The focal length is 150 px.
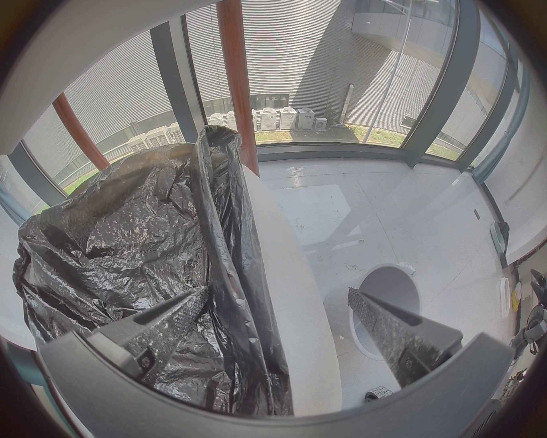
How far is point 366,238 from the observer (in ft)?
1.945

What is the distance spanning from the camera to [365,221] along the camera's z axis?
63.3cm

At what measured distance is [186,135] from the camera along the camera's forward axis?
48.9 cm

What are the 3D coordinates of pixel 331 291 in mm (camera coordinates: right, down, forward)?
(213, 264, 489)

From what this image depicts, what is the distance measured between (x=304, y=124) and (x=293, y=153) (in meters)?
0.174

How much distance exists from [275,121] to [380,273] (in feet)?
2.542

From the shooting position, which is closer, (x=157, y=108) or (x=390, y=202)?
(x=157, y=108)

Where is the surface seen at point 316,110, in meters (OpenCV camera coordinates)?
(0.221, -0.557, 0.639)

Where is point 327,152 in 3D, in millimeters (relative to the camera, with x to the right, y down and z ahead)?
(308, -380, 770)

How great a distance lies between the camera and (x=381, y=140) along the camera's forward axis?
2.714 ft

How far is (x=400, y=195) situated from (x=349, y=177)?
362mm

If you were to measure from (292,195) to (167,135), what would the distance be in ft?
2.291

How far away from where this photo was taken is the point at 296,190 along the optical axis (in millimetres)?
703

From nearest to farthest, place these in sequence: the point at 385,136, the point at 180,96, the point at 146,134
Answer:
the point at 180,96 → the point at 146,134 → the point at 385,136

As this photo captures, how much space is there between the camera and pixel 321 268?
20.93 inches

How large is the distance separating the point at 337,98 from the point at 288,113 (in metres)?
0.273

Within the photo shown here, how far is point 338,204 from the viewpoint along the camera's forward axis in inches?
26.58

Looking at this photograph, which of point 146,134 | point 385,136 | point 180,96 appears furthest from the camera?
point 385,136

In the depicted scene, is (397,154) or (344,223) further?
(397,154)

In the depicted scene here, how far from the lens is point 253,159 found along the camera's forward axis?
0.850 ft

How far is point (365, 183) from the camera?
0.751m

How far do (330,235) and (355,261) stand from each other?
145 mm

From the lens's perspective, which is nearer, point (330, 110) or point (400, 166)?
point (330, 110)
